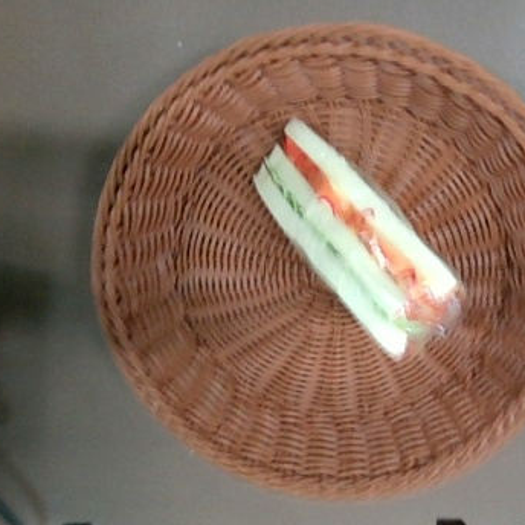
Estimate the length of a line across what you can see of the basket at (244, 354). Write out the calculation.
True size ≈ 29.1 cm
Edges: (340, 25), (340, 498)
Size in pixels = 498 - 25 = 473 px
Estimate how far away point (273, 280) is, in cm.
39.2
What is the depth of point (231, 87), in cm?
32.9
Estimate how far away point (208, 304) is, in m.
0.404
